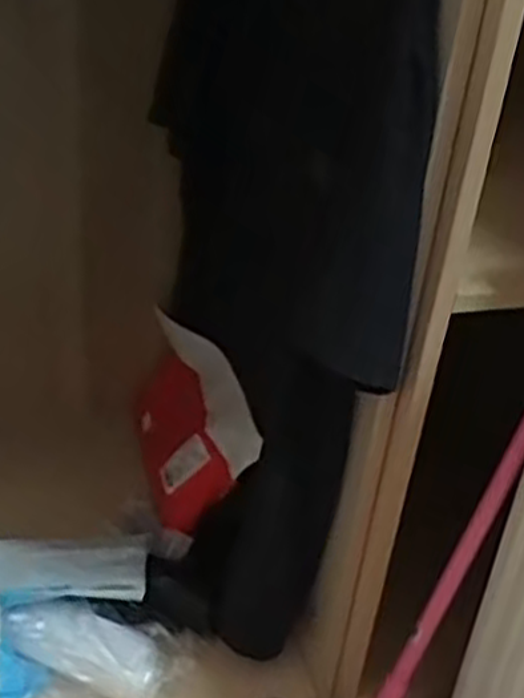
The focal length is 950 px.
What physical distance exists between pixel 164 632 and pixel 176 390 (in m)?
0.320

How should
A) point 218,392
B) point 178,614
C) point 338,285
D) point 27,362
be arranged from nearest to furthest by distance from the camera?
1. point 338,285
2. point 178,614
3. point 218,392
4. point 27,362

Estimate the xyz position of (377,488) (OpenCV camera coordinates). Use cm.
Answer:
(10.1, 12.3, 82.5)

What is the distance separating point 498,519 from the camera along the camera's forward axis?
0.824 metres

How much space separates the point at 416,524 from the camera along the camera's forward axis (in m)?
0.838

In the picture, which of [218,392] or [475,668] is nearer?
[475,668]

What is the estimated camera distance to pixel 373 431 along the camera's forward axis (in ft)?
2.623

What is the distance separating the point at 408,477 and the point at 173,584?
11.54 inches

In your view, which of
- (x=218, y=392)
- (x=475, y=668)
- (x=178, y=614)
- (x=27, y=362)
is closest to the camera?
(x=475, y=668)

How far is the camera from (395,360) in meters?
0.740

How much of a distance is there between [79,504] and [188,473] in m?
0.318

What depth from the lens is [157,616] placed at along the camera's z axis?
967 millimetres

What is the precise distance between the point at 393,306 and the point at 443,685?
41.7 cm

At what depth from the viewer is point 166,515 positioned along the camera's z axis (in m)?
1.082

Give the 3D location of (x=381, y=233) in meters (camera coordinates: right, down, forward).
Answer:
(0.087, -0.084, 0.695)

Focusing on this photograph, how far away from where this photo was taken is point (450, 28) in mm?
615

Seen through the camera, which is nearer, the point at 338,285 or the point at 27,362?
the point at 338,285

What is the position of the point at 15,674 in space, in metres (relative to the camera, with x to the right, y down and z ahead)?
(-0.233, 0.308, 0.891)

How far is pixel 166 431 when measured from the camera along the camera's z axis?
45.30 inches

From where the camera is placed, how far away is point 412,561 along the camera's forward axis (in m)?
0.857

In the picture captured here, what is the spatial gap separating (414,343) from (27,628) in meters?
0.487

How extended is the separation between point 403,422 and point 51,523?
714 millimetres

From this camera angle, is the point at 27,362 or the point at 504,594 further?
the point at 27,362
